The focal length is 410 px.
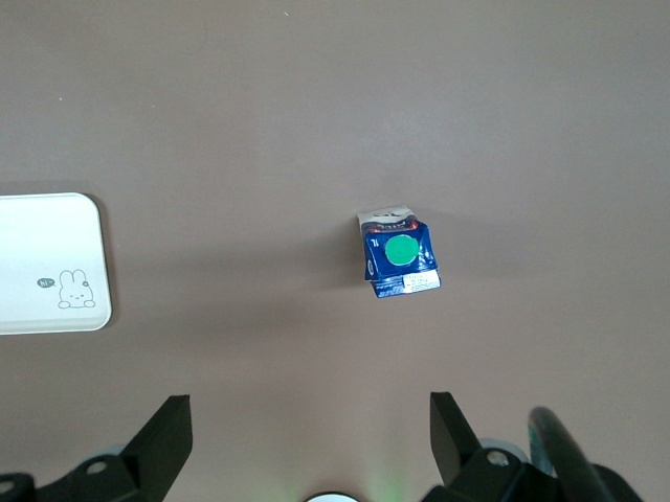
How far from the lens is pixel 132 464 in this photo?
0.368 feet

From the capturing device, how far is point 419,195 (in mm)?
622

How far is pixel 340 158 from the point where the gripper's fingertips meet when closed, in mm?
494

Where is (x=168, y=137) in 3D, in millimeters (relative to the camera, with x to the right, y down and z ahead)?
(-256, -174, 608)

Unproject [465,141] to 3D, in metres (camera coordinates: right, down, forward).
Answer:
(0.193, -0.168, 0.610)

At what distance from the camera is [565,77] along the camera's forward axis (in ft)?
1.952

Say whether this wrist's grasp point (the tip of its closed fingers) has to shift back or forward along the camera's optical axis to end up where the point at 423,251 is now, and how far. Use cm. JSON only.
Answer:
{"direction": "forward", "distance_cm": 26.8}

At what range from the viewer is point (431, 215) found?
62.7cm

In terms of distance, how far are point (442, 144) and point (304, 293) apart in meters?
0.313

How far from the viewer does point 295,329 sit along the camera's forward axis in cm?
65.5

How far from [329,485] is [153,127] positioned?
658mm

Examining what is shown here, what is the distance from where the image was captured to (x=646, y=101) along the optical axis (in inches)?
23.63

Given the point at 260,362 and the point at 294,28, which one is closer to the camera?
the point at 294,28

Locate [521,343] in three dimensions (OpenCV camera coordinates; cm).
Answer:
(30.2, 14.9, 66.0)

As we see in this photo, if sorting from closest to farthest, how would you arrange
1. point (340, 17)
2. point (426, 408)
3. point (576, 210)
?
point (340, 17), point (576, 210), point (426, 408)

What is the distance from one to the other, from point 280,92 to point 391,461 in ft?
2.071

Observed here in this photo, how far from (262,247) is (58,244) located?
0.319m

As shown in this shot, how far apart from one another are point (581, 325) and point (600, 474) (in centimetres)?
65.8

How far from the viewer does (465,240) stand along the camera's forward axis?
0.633m

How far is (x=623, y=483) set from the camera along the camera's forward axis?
0.336 ft

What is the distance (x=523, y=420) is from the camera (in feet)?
2.237

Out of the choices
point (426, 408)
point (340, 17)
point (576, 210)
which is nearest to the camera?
point (340, 17)

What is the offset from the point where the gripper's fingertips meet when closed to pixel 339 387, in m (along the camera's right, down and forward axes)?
(0.014, 0.164, 0.508)

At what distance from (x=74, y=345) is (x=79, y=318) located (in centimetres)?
5.1

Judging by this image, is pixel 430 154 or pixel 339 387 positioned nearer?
pixel 430 154

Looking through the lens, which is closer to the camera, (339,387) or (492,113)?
(492,113)

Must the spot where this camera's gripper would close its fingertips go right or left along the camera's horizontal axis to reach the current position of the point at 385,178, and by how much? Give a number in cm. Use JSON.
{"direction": "right", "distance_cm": 8.4}
